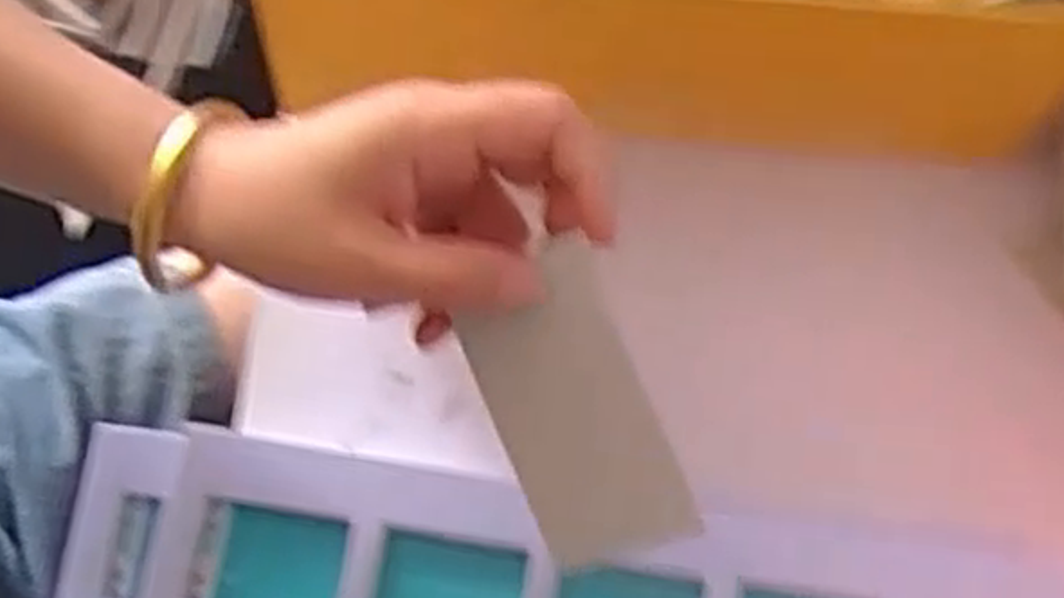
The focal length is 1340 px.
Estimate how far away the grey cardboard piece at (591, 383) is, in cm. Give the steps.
Edges: (544, 238), (670, 543)
Real span ≈ 10.2 cm
Span in the image = √((670 − 544)² + (543 − 238)²) = 330 px
Depth = focal length × real span ÷ span in the image = 1340 × 10.2 ÷ 330 = 41.4 cm
